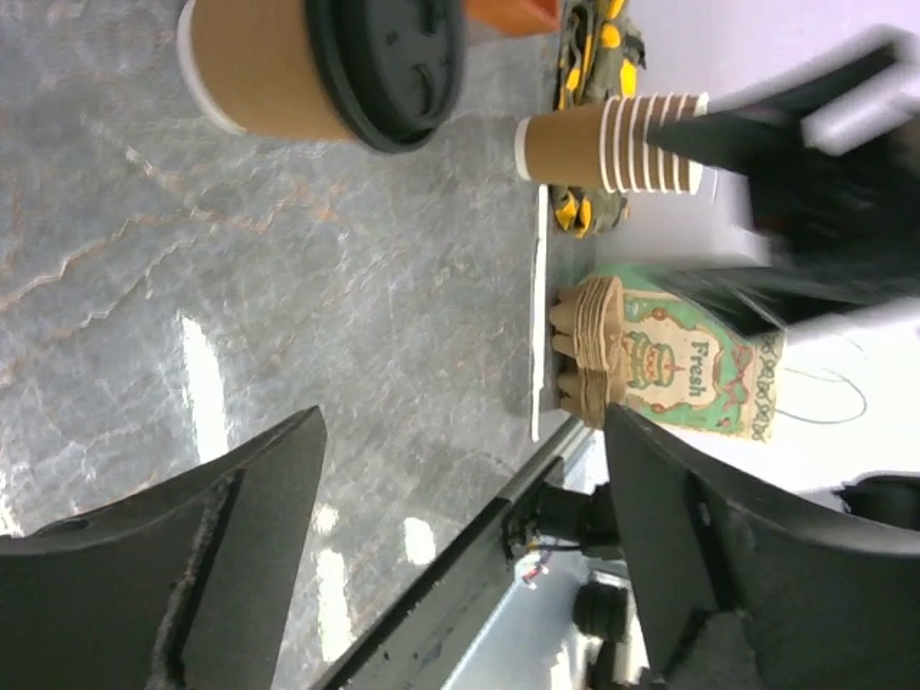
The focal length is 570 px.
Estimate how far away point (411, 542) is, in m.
0.457
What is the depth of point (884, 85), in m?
0.267
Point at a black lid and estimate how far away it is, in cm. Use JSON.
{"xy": [388, 56], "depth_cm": 19.9}
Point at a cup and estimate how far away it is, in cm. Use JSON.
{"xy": [334, 71], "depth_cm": 19.2}
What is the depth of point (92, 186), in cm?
21.2
